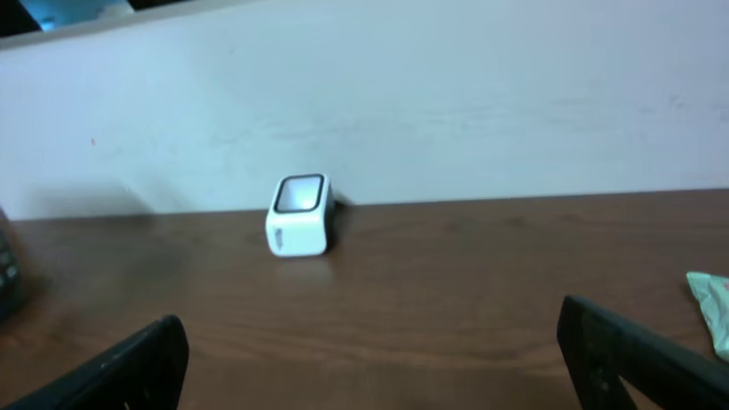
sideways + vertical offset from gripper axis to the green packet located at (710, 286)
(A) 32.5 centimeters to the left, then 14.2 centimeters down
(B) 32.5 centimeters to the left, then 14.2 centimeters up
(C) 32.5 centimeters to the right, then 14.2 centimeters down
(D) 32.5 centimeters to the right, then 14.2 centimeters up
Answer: (C)
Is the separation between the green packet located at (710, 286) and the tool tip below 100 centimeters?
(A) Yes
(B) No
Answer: (A)
